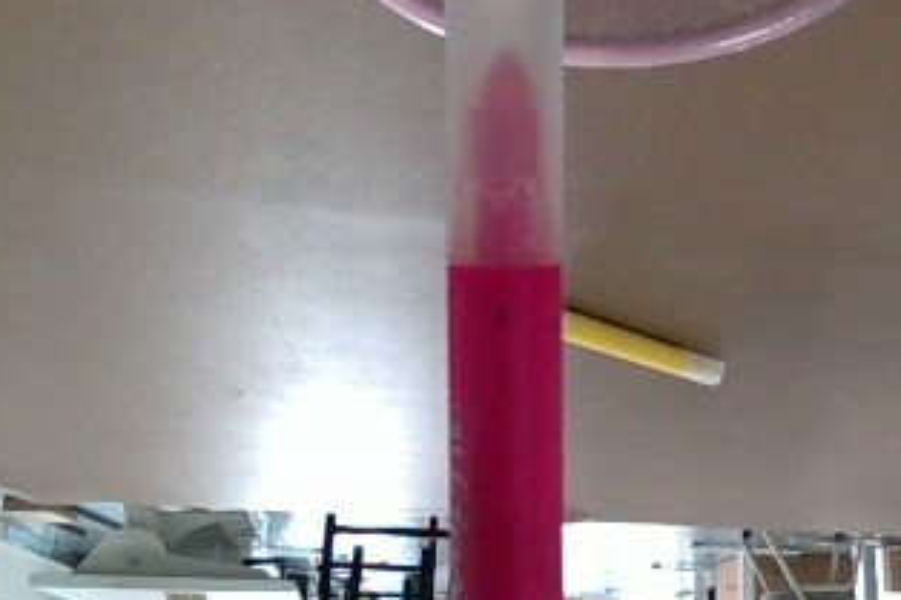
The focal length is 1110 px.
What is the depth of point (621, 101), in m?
0.389
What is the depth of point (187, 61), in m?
0.370
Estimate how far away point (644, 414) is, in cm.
79.5
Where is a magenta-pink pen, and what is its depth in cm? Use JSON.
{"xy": [503, 21], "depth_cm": 13.2}
